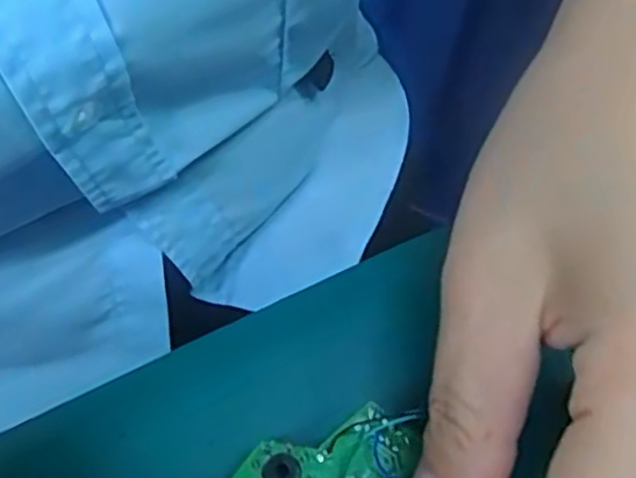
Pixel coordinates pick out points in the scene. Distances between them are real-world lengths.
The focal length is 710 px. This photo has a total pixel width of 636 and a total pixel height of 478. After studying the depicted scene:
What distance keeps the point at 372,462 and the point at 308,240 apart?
18.1 cm

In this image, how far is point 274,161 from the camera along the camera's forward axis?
34.2 cm

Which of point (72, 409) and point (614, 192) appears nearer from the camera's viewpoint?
point (614, 192)

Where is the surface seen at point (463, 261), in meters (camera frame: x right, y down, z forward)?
(0.031, 0.005, 0.153)

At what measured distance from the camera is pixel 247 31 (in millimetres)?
248

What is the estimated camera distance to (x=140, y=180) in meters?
0.265

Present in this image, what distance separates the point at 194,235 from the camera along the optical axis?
12.57 inches

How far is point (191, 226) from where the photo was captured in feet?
1.036

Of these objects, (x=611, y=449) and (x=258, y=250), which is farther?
(x=258, y=250)

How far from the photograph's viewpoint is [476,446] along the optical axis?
0.470 ft

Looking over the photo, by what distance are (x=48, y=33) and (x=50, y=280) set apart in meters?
0.136

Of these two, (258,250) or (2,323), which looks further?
(258,250)

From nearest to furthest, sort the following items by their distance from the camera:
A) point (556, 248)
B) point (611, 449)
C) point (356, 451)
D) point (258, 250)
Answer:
1. point (611, 449)
2. point (556, 248)
3. point (356, 451)
4. point (258, 250)

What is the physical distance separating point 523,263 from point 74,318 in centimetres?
22.6

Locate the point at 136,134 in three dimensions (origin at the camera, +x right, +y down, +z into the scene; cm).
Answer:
(-6.3, -3.6, 24.9)

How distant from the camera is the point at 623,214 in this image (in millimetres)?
130

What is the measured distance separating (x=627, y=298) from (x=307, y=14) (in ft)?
0.599

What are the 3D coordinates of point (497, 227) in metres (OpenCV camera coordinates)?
(0.036, -0.002, 0.147)

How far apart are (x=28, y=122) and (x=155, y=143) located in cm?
5.9

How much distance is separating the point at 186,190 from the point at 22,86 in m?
0.117

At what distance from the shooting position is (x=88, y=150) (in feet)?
0.775

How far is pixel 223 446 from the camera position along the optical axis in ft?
0.626

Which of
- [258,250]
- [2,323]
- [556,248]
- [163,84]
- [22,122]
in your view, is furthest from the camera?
[258,250]
